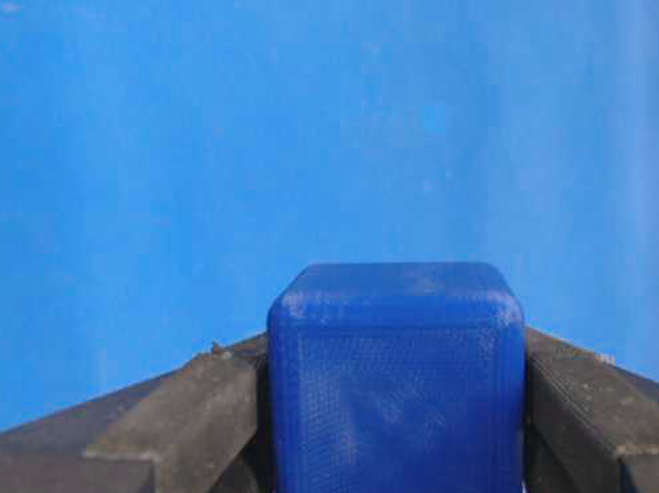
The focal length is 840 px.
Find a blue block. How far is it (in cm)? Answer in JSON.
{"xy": [397, 403], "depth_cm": 12.9}
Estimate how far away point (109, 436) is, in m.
0.10
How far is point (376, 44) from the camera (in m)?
0.33
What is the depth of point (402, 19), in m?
0.33
